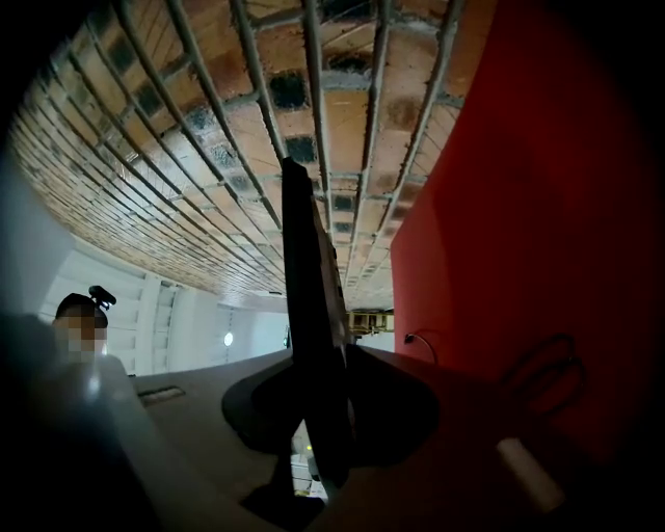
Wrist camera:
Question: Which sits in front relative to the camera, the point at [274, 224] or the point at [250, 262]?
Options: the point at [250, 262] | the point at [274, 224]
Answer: the point at [274, 224]

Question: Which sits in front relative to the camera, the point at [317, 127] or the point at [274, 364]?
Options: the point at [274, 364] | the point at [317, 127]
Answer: the point at [274, 364]

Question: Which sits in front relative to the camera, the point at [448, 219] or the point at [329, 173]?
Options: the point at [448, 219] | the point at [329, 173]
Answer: the point at [448, 219]

